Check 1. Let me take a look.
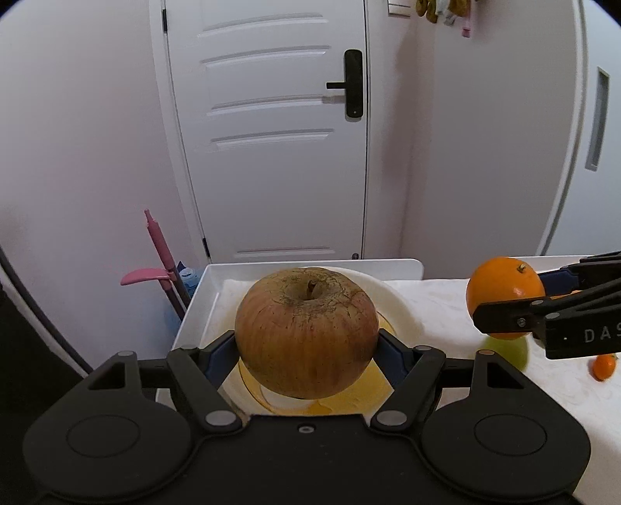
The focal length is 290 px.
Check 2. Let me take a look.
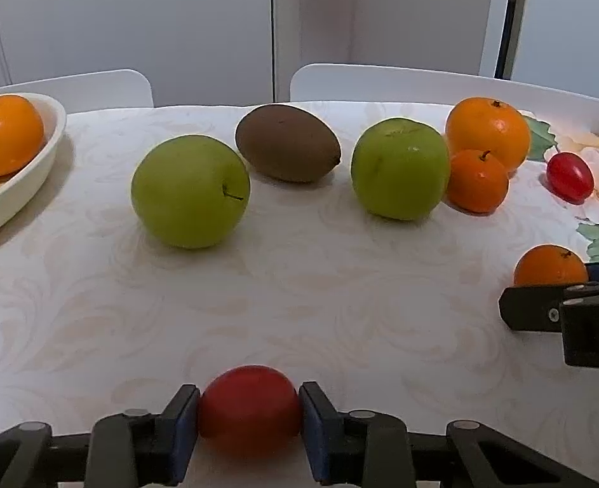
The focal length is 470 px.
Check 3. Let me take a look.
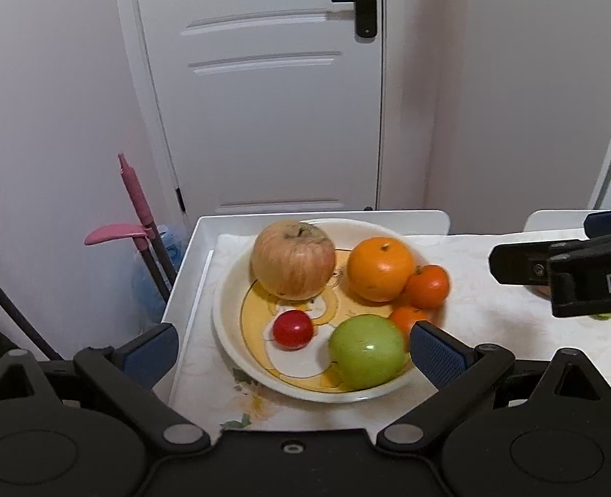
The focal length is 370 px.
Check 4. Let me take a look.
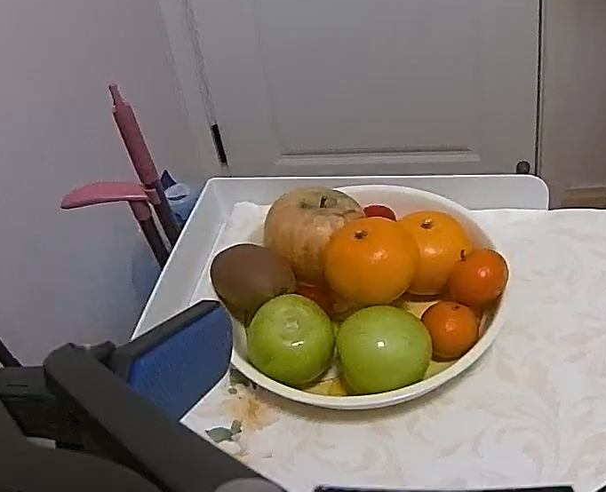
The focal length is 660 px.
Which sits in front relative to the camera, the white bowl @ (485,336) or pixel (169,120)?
Should be the white bowl @ (485,336).
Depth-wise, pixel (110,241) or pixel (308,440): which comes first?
That's pixel (308,440).
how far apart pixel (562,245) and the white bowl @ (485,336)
~13.4 cm
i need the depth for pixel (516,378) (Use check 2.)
About 17.7 cm.
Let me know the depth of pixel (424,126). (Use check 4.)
About 147.8 cm.
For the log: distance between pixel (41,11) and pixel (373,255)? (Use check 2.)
That's roughly 123.6 cm.
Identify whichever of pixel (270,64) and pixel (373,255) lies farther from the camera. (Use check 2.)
I think pixel (270,64).
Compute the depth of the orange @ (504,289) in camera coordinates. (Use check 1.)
Its depth is about 14.7 cm.
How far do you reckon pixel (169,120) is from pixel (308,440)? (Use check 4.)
Straight line: 120.9 cm.
